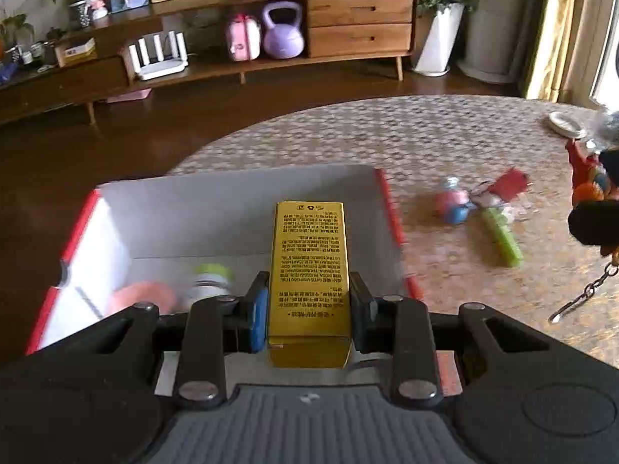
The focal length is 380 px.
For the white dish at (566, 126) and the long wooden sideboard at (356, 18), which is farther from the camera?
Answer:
the long wooden sideboard
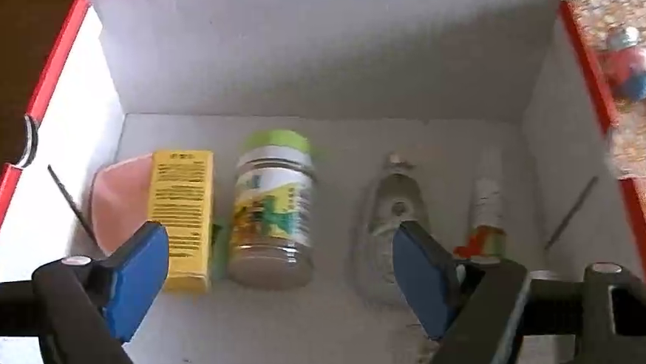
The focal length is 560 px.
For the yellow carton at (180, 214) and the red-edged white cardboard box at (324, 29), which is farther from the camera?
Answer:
the red-edged white cardboard box
